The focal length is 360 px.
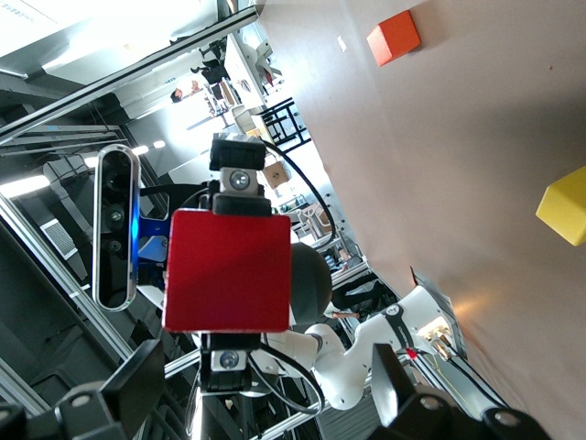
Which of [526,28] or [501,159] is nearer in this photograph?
[526,28]

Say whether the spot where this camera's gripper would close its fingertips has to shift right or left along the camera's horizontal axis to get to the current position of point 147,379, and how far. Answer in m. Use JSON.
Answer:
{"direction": "left", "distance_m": 0.045}

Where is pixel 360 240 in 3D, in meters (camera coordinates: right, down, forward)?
(0.289, 0.085, 1.583)

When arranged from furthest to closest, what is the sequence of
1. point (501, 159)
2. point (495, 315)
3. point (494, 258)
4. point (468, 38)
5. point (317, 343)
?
point (317, 343) → point (495, 315) → point (494, 258) → point (501, 159) → point (468, 38)

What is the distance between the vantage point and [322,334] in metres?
0.98

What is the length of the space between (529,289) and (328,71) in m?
0.67

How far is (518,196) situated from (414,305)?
1.949 feet

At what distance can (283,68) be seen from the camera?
4.440ft

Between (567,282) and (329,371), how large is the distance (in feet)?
2.03

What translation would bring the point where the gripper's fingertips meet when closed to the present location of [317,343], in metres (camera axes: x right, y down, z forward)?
(0.069, 0.266, 0.783)

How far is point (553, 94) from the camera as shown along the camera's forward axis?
34.2 centimetres

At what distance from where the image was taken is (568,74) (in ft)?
1.05

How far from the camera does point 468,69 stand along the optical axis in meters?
0.43

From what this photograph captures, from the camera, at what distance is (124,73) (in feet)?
3.95

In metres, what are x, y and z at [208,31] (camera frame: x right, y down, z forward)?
(-0.300, -0.653, 1.210)

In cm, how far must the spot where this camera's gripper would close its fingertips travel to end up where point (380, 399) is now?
5.4

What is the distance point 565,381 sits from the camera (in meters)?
0.57

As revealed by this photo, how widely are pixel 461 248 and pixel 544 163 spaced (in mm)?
319

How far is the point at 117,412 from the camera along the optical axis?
0.369 ft

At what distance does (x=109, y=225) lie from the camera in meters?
0.25

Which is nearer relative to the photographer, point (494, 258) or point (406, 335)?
point (494, 258)

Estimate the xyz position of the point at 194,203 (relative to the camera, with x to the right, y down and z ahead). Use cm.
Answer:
(-7.8, -1.4, 27.3)

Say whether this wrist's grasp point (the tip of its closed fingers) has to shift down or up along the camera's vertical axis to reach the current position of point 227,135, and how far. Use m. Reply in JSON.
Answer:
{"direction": "up", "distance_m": 0.100}

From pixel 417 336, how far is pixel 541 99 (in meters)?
0.76

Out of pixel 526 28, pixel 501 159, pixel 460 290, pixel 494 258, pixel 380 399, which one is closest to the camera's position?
pixel 380 399

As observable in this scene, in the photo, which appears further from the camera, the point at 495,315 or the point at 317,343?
the point at 317,343

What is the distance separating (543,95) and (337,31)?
0.50 meters
